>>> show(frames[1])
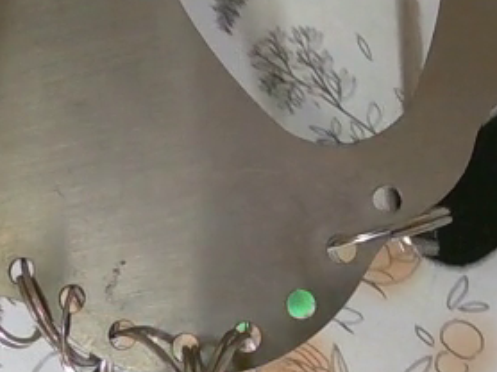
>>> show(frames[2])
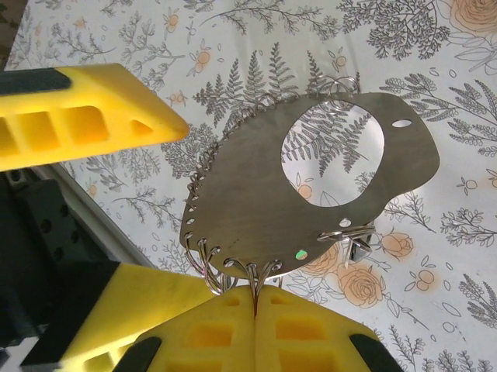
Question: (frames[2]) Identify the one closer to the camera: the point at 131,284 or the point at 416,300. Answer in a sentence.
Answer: The point at 131,284 is closest.

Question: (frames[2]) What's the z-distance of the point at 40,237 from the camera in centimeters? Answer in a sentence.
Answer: I'd say 13.2 cm.

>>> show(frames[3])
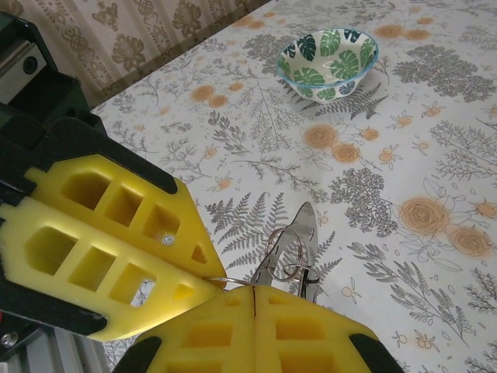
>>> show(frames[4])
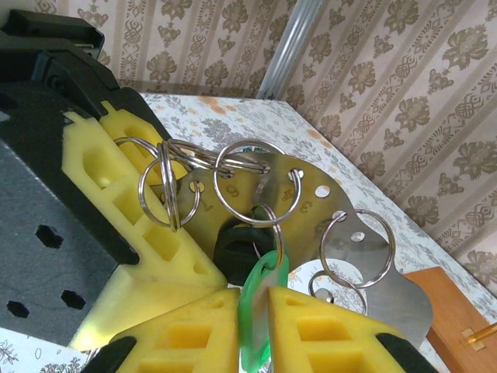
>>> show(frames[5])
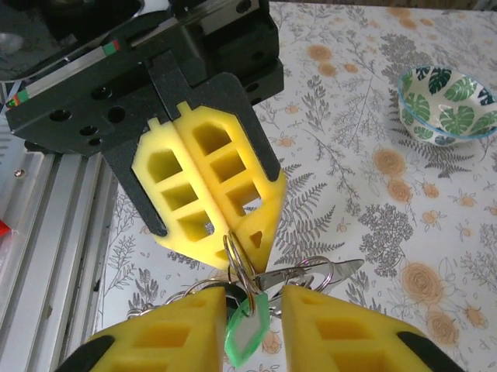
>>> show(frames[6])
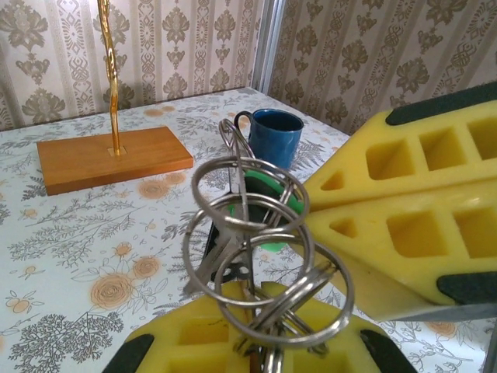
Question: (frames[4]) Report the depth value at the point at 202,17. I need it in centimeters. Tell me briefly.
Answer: Somewhere near 62.5 cm.

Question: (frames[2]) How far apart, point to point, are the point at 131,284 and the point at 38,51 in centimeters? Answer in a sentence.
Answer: They're about 41.0 cm apart.

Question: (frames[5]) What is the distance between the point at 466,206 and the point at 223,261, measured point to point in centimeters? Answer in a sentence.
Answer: They're about 35.6 cm apart.

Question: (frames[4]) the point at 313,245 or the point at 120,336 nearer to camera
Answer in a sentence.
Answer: That would be the point at 120,336.

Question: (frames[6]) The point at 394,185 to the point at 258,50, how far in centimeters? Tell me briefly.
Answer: Somewhere around 87.7 cm.

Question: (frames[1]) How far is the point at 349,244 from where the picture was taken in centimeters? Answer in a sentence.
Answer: That's 10.8 cm.

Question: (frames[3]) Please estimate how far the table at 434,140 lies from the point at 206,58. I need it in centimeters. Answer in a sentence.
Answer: That's roughly 40.1 cm.

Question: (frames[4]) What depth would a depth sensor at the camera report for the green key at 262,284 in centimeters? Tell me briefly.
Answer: Around 8.4 cm.

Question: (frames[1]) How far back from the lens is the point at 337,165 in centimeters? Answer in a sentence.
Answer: The depth is 10.9 cm.

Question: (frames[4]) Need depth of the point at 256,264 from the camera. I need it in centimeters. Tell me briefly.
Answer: 8.5 cm or so.

